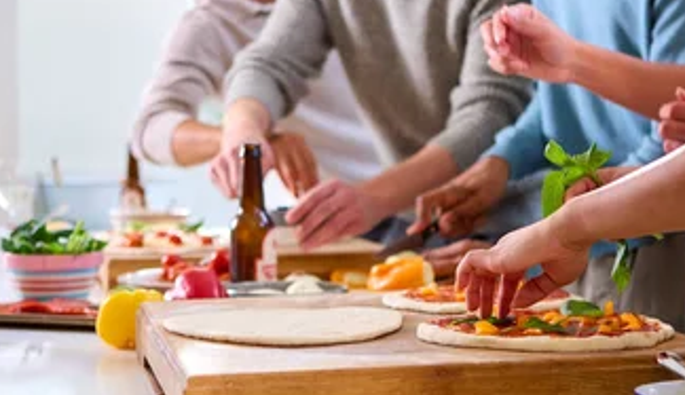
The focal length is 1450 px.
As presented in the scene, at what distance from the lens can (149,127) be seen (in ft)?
13.2

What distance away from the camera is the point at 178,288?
2.14 m

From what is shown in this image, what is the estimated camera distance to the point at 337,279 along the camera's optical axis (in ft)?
8.64

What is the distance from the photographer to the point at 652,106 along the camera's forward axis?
7.53 feet

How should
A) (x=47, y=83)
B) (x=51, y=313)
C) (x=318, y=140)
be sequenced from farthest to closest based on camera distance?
(x=47, y=83) > (x=318, y=140) > (x=51, y=313)

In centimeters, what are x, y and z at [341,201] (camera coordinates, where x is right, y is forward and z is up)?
(0, 281, -1)

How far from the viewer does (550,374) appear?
141cm

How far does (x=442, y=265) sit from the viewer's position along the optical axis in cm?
255

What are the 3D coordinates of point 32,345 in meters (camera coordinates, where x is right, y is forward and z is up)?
(-0.43, 1.99, -0.20)

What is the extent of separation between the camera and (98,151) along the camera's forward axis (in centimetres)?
499

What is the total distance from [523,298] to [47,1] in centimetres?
347

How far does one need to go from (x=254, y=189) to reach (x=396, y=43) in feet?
3.32

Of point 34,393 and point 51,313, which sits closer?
point 34,393

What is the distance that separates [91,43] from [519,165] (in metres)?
2.38

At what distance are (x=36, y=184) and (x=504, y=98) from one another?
5.84ft

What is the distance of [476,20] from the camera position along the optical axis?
3.14 metres

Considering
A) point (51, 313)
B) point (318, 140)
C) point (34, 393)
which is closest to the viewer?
point (34, 393)

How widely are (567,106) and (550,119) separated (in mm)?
41

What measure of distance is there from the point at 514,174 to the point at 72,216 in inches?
75.9

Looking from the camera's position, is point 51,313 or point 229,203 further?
point 229,203

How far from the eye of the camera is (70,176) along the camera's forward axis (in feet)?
15.6

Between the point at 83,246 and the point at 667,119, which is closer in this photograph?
the point at 667,119

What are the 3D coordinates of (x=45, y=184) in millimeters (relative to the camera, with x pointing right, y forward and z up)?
(-902, 4404, 38)
